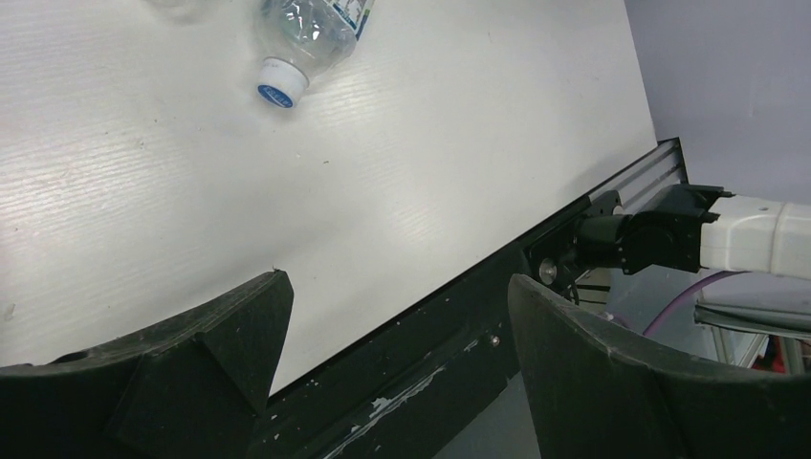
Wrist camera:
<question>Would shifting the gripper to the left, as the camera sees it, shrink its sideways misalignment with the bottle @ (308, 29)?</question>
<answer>yes</answer>
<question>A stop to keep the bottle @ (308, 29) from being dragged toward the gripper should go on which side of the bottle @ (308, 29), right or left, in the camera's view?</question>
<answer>right</answer>
